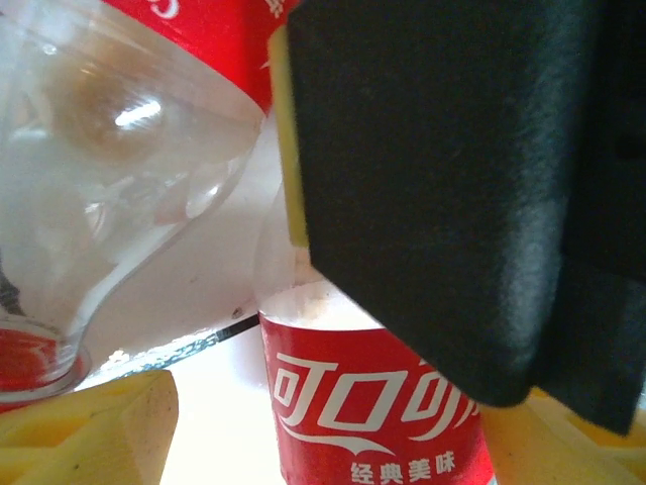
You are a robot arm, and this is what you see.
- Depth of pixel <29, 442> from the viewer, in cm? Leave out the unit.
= 6.9
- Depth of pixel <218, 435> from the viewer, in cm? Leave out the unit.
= 13.5
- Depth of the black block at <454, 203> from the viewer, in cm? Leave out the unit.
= 4.4
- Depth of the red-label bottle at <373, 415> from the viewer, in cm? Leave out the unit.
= 8.7
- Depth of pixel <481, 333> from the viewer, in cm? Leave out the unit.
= 4.7
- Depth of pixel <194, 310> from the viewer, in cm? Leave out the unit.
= 12.4
